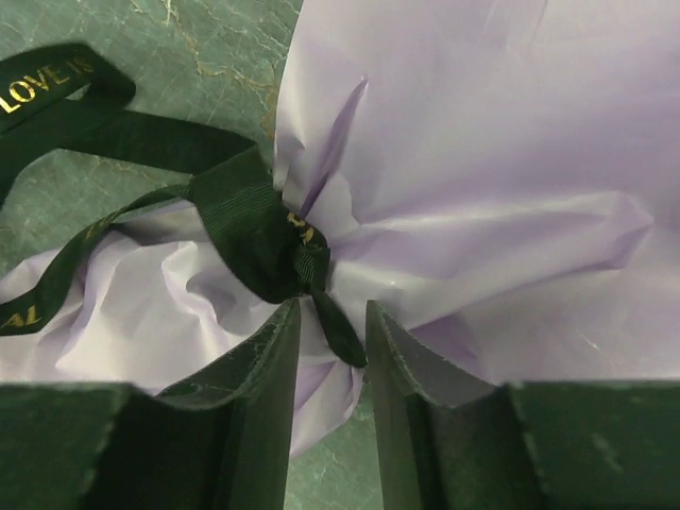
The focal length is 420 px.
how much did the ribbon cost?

i can't tell what the ribbon cost from a photo.

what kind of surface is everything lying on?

a grey-green, marbled-looking surface

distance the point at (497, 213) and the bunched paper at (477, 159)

2.1 cm

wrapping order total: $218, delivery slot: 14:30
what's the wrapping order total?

the wrapping order total is $218.

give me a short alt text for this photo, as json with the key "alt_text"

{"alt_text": "dark gripper jaws near a knotted green ribbon tied around crinkled pale purple wrapping"}

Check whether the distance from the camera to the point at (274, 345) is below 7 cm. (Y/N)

N

